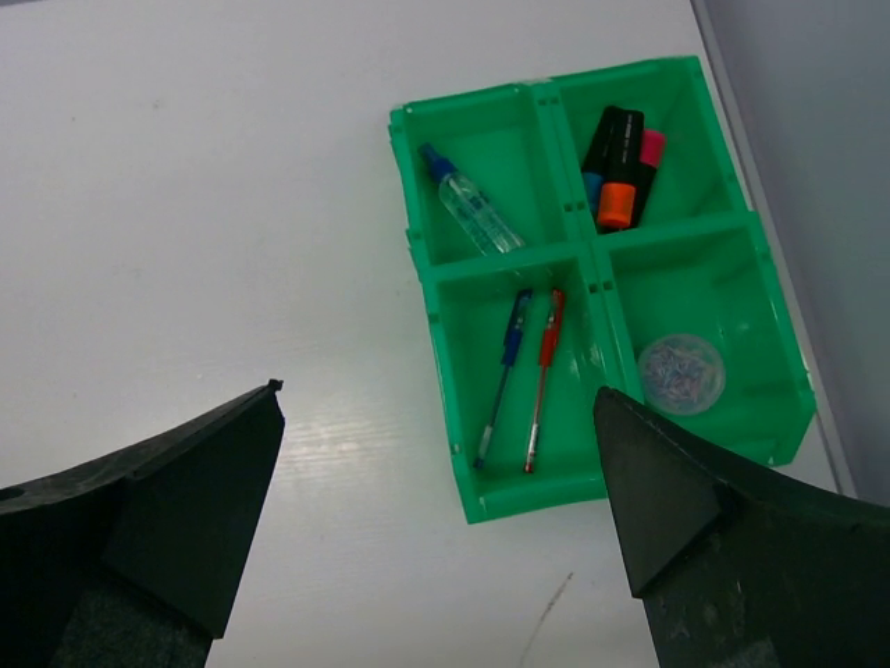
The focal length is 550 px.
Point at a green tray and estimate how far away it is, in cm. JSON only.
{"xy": [693, 272], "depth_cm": 45.2}
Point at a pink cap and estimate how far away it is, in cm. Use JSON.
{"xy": [654, 139], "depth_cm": 46.9}
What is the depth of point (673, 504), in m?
0.096
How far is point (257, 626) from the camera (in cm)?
41.1
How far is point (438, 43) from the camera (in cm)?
52.2
